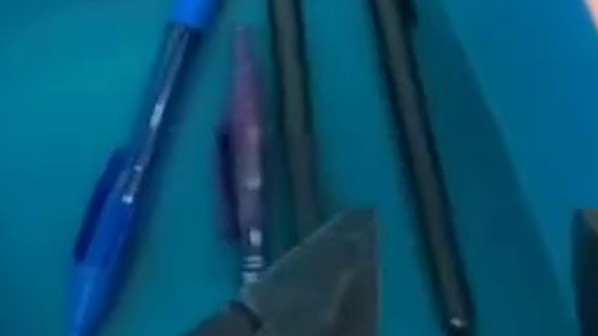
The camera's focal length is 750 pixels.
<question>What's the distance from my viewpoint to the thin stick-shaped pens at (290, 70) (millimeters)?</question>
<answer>about 230 millimeters</answer>
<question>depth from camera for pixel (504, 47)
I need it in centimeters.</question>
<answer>about 22 centimeters</answer>
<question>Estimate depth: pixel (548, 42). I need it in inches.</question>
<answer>about 8 inches</answer>
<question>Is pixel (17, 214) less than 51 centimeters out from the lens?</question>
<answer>yes</answer>
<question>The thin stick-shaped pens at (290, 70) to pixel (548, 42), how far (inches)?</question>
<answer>about 3 inches</answer>
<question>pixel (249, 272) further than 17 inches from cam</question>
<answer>no</answer>
